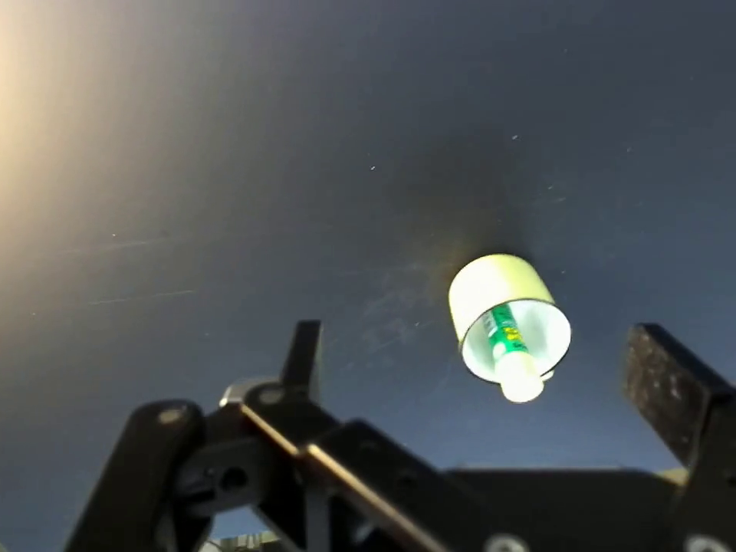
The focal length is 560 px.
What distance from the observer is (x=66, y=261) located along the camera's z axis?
0.522 metres

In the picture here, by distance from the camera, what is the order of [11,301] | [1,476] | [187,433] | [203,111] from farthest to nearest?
[1,476] → [11,301] → [203,111] → [187,433]

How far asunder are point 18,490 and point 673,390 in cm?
78.8

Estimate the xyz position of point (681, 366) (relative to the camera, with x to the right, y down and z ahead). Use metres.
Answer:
(0.073, 0.021, 0.131)

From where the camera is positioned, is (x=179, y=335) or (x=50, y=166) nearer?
(x=50, y=166)

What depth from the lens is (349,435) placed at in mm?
95

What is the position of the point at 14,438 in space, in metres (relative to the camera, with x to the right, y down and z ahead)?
(-0.403, 0.186, 0.646)

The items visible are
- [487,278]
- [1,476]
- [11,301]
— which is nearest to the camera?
[487,278]

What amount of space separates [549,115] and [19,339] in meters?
0.547

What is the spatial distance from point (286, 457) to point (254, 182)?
409mm

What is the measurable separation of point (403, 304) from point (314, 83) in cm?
22.6

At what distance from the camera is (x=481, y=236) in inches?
20.53

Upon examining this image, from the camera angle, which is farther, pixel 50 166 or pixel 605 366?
pixel 605 366

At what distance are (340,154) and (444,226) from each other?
11.6 centimetres

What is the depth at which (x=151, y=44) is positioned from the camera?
1.387ft

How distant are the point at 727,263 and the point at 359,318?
0.364 meters

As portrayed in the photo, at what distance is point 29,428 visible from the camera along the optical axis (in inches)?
25.08

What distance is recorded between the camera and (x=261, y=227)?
0.509 m

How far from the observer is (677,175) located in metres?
0.496

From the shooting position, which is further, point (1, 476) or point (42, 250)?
point (1, 476)

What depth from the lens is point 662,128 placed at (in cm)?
47.3

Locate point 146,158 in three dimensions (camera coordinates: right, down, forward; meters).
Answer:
(-0.185, -0.098, 0.471)

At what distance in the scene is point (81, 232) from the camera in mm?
506
